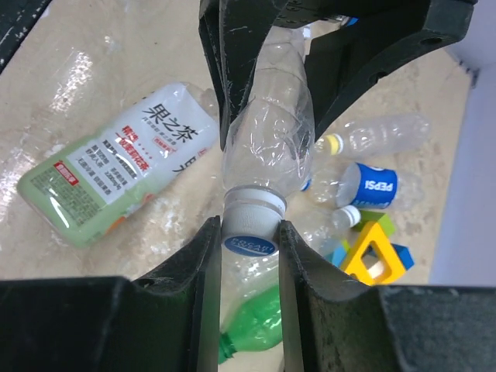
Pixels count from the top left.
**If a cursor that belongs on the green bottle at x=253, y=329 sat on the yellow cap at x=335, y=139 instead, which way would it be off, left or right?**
Right

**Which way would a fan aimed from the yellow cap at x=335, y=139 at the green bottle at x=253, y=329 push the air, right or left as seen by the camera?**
Left

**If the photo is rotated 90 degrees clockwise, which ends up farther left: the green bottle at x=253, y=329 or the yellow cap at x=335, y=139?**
The green bottle

